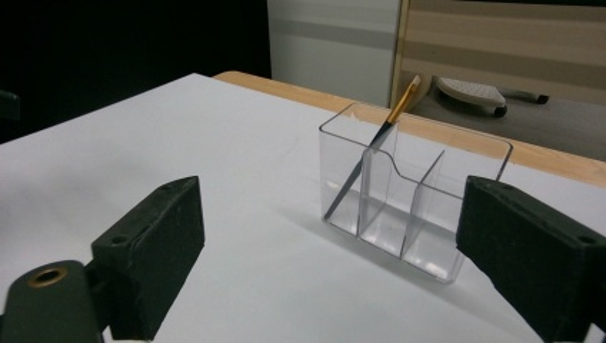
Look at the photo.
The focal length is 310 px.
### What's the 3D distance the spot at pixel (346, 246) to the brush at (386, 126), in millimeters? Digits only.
110

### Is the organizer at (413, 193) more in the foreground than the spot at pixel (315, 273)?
yep

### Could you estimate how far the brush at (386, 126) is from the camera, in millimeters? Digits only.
259

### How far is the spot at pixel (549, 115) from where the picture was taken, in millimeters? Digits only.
1676

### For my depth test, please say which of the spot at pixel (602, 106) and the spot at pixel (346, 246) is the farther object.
spot at pixel (602, 106)

